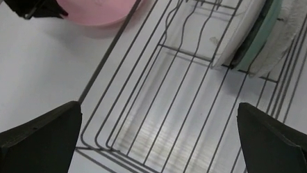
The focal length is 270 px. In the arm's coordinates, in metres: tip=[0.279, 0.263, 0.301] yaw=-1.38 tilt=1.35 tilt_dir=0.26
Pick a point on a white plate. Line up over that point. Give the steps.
White plate: pixel (246, 13)
Where the gripper would land: (216, 172)
Error right in the picture ≈ 0.062 m
Error up in the picture ≈ 0.151 m
Picture right, in the arm's axes = (cos(yaw), sin(yaw)) = (cos(-1.38), sin(-1.38)) = (0.190, -0.982)
Picture up, in the arm's axes = (-sin(yaw), cos(yaw)) = (0.982, 0.190)
Move = error right * picture right + error up * picture up = 0.062 * (0.190, -0.982) + 0.151 * (0.982, 0.190) = (0.160, -0.032) m
New position = tip + move = (0.279, 0.263) + (0.160, -0.032) = (0.439, 0.231) m
Distance to move = sqrt(0.160^2 + (-0.032)^2) = 0.163 m
Lined up before moving (within 0.02 m)? 0.163 >= 0.02, so no
